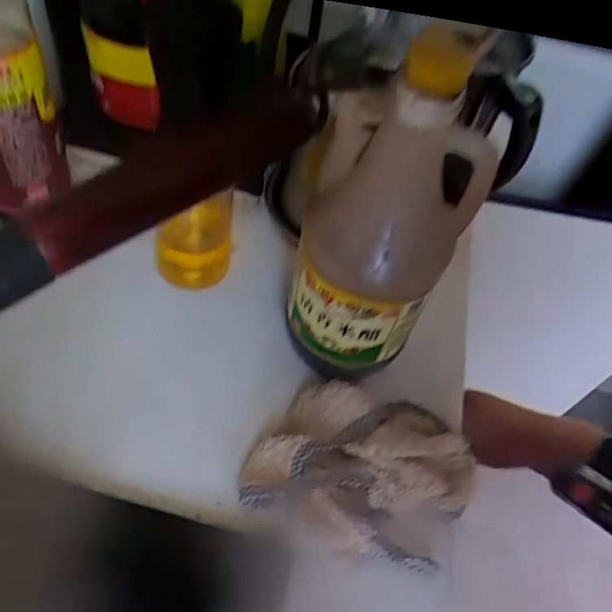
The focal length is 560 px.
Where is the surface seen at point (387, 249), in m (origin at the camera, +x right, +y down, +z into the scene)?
(0.042, -0.029, 0.290)

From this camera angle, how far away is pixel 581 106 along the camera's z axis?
2.133 ft

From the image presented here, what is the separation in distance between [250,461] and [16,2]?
0.31 meters

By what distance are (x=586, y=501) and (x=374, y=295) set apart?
254 millimetres

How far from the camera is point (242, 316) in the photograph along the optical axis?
45.0cm

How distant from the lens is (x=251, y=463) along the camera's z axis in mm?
344

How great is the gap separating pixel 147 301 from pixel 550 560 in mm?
990

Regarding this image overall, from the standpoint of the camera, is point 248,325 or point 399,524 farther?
point 248,325

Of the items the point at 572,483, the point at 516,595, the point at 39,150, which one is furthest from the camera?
the point at 516,595

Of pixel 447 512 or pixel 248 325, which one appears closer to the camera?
pixel 447 512

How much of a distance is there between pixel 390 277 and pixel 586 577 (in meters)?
1.05

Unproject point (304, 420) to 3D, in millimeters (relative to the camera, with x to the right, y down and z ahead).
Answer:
(-1, 74, 364)

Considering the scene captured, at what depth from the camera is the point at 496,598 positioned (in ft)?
3.33

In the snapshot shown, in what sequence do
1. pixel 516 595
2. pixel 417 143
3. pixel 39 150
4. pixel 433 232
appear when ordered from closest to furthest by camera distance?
1. pixel 417 143
2. pixel 433 232
3. pixel 39 150
4. pixel 516 595

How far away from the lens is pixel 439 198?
287mm

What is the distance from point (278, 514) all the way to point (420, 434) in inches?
4.17

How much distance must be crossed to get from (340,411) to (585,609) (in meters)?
0.99

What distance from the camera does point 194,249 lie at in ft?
1.28

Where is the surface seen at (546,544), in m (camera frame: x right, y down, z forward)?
(0.458, 0.453, 1.065)

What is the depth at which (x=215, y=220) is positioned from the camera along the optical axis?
0.37m

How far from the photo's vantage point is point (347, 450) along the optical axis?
33.6 centimetres

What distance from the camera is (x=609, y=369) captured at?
881 millimetres

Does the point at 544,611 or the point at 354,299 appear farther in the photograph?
the point at 544,611
